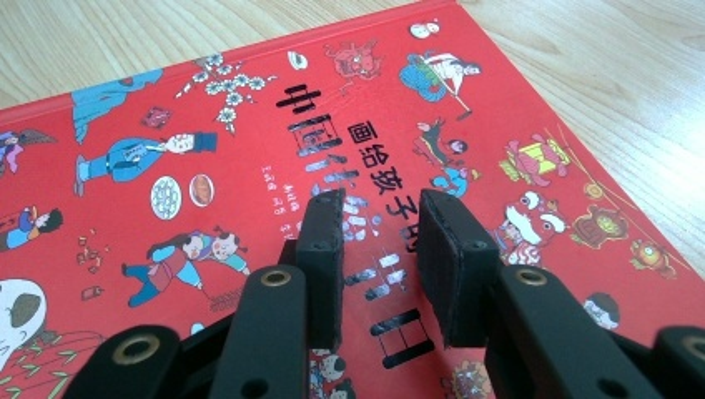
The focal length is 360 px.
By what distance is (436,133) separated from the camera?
0.134m

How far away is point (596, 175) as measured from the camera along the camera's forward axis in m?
0.125

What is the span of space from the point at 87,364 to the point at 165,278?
6.2cm

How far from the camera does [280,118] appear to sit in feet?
0.455

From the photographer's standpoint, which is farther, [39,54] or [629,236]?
[39,54]

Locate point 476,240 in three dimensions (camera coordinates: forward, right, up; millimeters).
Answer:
(70, 24, -8)

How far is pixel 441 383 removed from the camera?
0.095 meters

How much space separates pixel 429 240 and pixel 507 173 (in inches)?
2.30

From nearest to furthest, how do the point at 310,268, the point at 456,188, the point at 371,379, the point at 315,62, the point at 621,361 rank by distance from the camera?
1. the point at 621,361
2. the point at 310,268
3. the point at 371,379
4. the point at 456,188
5. the point at 315,62

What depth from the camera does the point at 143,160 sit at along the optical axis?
130mm

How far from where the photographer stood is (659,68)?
0.541ft

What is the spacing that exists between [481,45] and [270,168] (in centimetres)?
10.7

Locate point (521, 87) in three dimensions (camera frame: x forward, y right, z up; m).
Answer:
(0.146, 0.069, 0.045)

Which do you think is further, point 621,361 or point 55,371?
point 55,371

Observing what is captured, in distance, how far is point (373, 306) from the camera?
0.104 meters

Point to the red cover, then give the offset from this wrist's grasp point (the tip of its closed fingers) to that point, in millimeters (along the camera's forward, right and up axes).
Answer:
(207, 150), offset (19, -62, 24)

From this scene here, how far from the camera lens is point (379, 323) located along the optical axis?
102mm

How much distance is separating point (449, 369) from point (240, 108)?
0.116 meters
